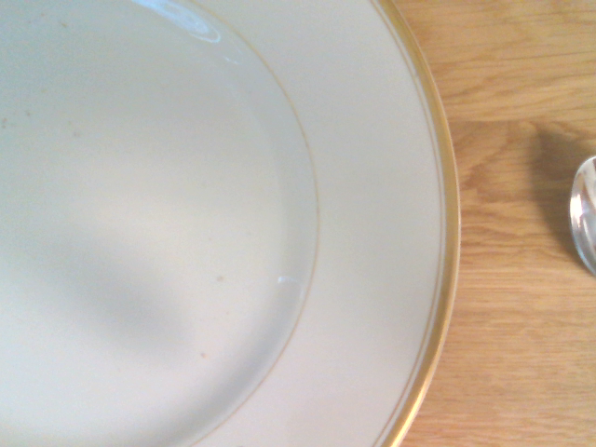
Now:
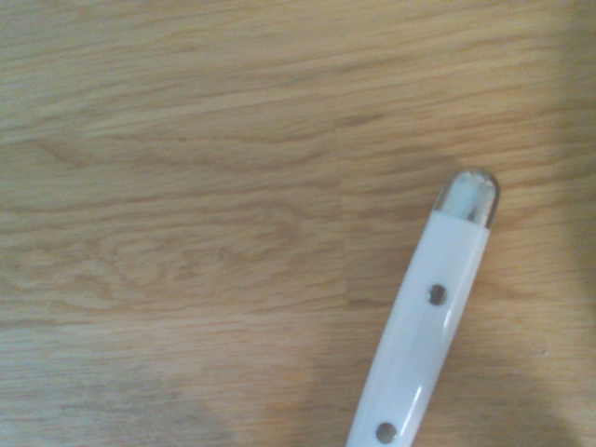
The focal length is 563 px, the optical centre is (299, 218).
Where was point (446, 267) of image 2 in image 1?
out of view
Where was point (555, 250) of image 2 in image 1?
out of view
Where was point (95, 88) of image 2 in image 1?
out of view
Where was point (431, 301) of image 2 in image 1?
out of view
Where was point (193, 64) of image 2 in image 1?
out of view
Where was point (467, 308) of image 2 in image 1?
out of view
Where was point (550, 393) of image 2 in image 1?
out of view
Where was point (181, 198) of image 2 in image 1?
out of view
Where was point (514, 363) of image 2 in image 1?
out of view
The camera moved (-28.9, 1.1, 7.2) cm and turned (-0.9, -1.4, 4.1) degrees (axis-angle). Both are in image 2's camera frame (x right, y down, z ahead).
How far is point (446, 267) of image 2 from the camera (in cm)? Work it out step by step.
In image 1: out of view, so can't triangulate
Depth by eye ≈ 13.3 cm
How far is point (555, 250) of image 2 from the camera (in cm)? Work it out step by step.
In image 1: out of view, so can't triangulate
Depth by eye ≈ 14.4 cm
